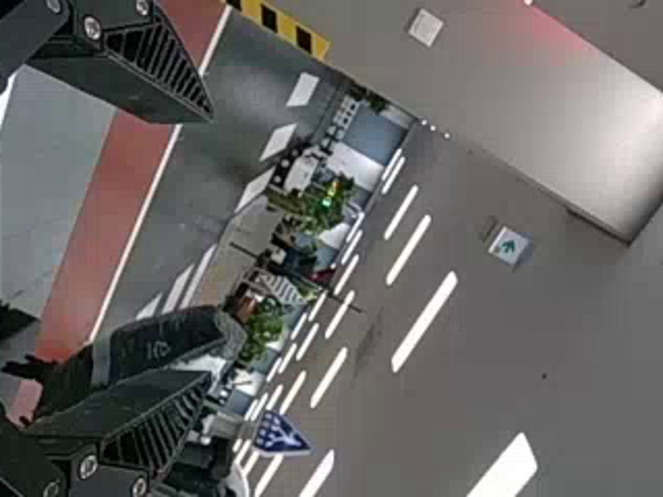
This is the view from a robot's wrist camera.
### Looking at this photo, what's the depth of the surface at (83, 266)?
About 3.33m

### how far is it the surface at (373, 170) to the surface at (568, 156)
About 11.95m

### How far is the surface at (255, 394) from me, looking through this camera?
About 12.07m

